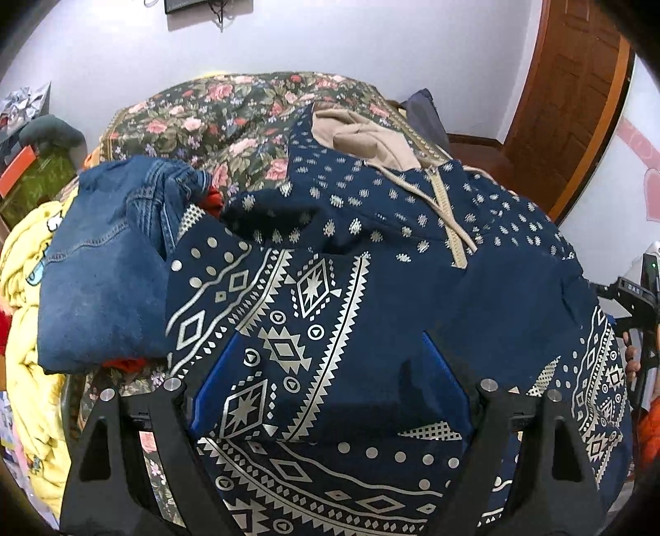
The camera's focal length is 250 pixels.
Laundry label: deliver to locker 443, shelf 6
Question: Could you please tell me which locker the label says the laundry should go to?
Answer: The label says it should go to locker 443.

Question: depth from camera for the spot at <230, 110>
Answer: 413 millimeters

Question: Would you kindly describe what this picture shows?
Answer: A navy hoodie with cream patterns lies spread out in front of a two-jawed gripper, with folded denim, yellow fabric and a floral cloth around it in a room with pale walls.

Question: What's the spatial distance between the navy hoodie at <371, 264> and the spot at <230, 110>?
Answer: 443 millimeters

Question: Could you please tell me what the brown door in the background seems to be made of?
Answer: It looks like wood.

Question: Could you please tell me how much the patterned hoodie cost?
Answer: I can't tell from the photo.

